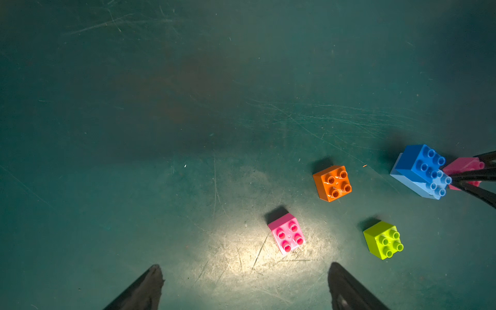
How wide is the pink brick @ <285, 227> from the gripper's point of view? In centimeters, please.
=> 3.1
